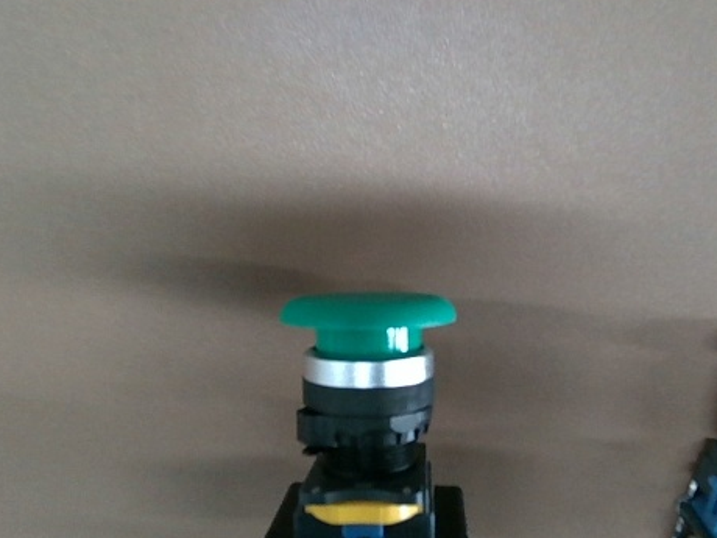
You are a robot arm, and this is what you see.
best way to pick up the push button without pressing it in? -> Grip the sides of the black body
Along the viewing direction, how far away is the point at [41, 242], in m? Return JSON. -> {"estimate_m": 0.173}
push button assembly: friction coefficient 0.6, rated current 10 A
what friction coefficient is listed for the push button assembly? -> The listed friction coefficient is 0.6.
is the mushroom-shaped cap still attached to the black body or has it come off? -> The cap is still attached to the body.
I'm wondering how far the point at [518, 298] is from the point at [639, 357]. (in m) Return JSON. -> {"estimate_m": 0.040}
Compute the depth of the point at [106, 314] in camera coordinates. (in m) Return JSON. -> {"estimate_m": 0.175}
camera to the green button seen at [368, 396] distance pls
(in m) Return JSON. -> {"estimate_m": 0.125}
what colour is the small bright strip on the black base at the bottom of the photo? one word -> Yellow
